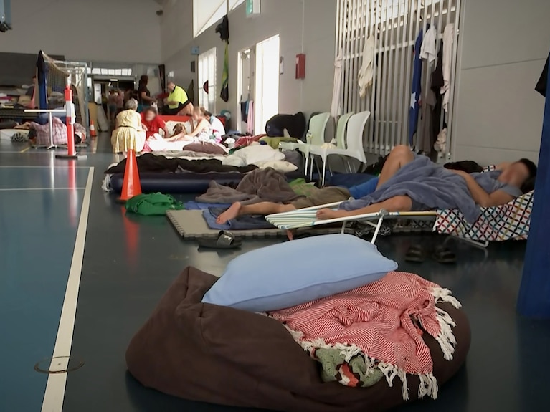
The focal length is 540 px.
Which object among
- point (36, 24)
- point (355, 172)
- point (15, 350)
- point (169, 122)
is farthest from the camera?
point (36, 24)

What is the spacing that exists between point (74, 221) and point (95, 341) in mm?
2286

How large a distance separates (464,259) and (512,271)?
0.99 ft

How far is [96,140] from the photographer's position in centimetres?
1318

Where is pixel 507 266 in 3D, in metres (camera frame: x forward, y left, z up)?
(3.28, -1.41, -0.37)

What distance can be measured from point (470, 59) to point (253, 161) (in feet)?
9.03

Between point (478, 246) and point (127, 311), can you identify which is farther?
point (478, 246)

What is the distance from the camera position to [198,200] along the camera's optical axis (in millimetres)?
4875

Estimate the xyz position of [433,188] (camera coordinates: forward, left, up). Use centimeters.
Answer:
(365, -107, 12)

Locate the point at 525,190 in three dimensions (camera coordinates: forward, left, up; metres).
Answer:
(3.89, -1.81, 0.11)

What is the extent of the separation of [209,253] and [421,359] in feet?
6.08

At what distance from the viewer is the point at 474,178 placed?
3997 millimetres

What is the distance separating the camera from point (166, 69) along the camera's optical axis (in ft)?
66.7

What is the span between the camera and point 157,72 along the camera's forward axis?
20934 mm

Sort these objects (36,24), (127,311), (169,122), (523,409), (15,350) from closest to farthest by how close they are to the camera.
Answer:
(523,409), (15,350), (127,311), (169,122), (36,24)

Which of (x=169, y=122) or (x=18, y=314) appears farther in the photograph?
(x=169, y=122)

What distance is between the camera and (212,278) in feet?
6.82

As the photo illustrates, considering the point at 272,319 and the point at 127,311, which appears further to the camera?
the point at 127,311

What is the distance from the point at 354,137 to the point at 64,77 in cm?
907

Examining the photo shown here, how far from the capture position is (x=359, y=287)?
195cm

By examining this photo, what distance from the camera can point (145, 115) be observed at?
10.8 meters

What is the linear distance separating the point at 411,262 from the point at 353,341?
1.72 metres

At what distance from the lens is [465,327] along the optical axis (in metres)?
1.95
